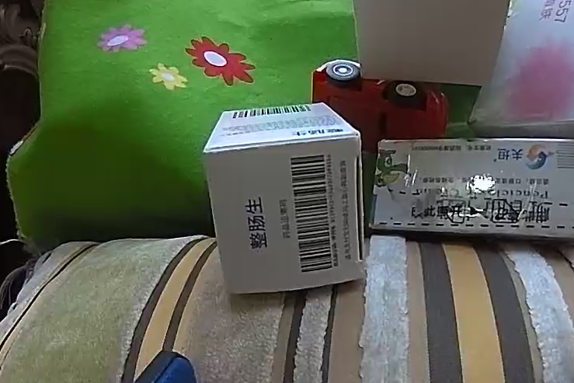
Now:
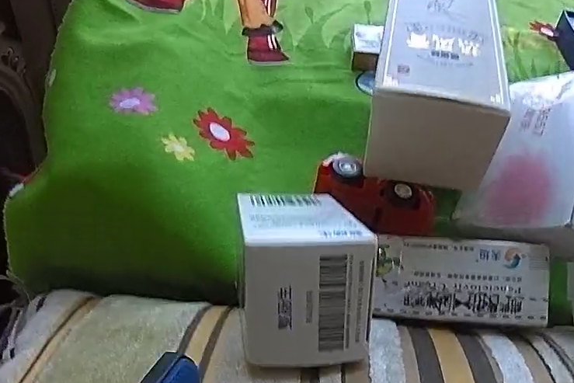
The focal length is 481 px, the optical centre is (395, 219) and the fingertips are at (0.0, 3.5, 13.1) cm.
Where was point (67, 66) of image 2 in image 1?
[55, 16]
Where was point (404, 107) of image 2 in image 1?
out of view
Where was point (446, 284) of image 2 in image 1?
[459, 190]
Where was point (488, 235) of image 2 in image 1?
[508, 133]
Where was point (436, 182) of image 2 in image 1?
[443, 77]
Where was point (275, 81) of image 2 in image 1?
[276, 4]
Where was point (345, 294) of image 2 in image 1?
[326, 202]
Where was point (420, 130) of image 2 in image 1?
[409, 12]
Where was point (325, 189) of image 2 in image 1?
[322, 97]
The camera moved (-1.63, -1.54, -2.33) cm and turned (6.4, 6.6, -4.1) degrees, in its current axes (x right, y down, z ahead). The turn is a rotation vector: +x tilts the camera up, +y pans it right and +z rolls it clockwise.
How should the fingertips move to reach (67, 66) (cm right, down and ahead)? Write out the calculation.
In image 1: (55, 16)
Lens distortion: too large to triangulate
Depth ≈ 19.6 cm
Right of the camera ≈ -16.9 cm
Down from the camera ≈ -7.9 cm
From the fingertips = (right, down, depth) − fingertips = (-16.9, -7.9, 19.6) − (0.0, 3.5, 13.1) = (-16.9, -11.4, 6.5) cm
Would the fingertips close on that exact spot? no
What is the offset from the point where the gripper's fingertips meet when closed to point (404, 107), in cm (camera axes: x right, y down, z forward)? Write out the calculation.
In image 1: out of view, so can't triangulate
Depth ≈ 17.0 cm
Right of the camera = (x − centre x) × depth / focal length = (404 − 395) × 17.0 / 481 = 0.3 cm
Down from the camera = (y − centre y) × depth / focal length = (107 − 219) × 17.0 / 481 = -4.0 cm
From the fingertips = (right, down, depth) − fingertips = (0.3, -4.0, 17.0) − (0.0, 3.5, 13.1) = (0.3, -7.5, 3.9) cm
Would the fingertips close on that exact spot? no
